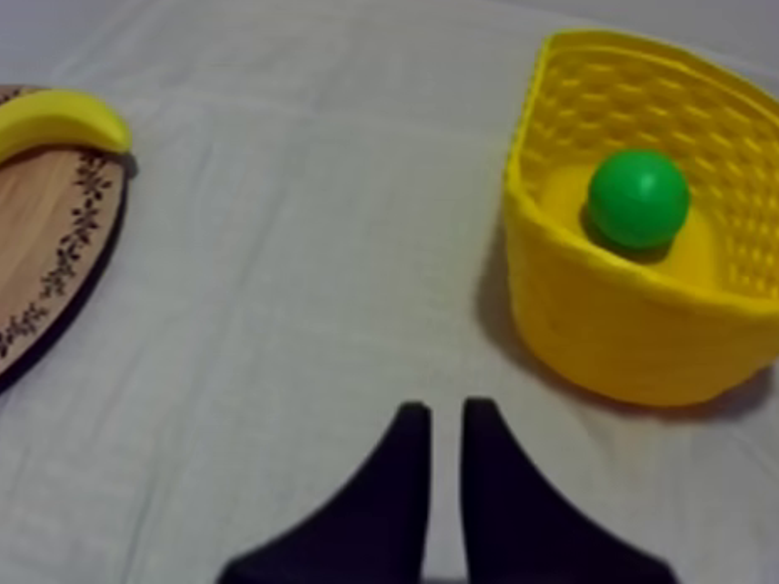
depth of the pear at (639, 199): 15 inches
estimated 3D distance, the basket at (680, 348) to the pear at (639, 199): 5 inches
the basket at (680, 348) z-depth: 11 inches
